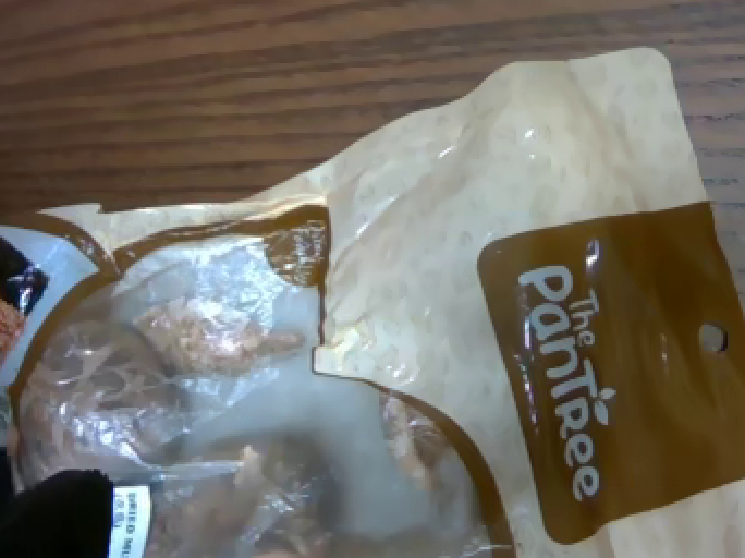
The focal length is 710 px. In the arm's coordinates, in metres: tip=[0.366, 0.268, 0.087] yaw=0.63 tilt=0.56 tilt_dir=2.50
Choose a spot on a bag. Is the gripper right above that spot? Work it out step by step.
Bag: pixel (399, 373)
Spot straight below the gripper: (509, 436)
Offset right in the picture ≈ -0.026 m
Offset up in the picture ≈ 0.014 m
Picture right, in the arm's axes = (cos(yaw), sin(yaw)) = (cos(0.63), sin(0.63)) = (0.808, 0.589)
Picture up, in the arm's axes = (-sin(yaw), cos(yaw)) = (-0.589, 0.808)
Move = offset right * picture right + offset up * picture up = -0.026 * (0.808, 0.589) + 0.014 * (-0.589, 0.808) = (-0.029, -0.004) m
New position = tip + move = (0.366, 0.268) + (-0.029, -0.004) = (0.337, 0.264) m
Length of the move = sqrt((-0.029)^2 + (-0.004)^2) = 0.029 m
Lined up (within 0.02 m)? 0.029 >= 0.02, so no
